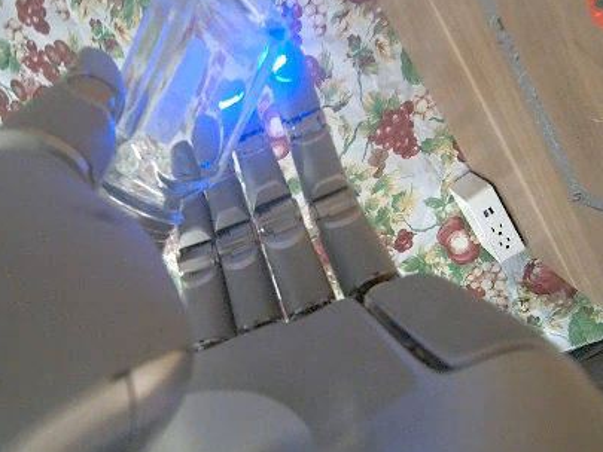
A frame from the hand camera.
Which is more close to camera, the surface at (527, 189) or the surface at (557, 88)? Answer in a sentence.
The surface at (557, 88) is nearer the lens.

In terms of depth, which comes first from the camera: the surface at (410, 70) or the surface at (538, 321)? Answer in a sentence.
It looks like the surface at (410, 70) is nearer.

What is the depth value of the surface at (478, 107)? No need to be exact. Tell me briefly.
466 mm, roughly.

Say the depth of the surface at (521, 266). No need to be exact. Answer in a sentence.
Its depth is about 703 mm.

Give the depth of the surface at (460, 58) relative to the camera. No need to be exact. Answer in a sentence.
The camera is 426 mm from the surface at (460, 58).

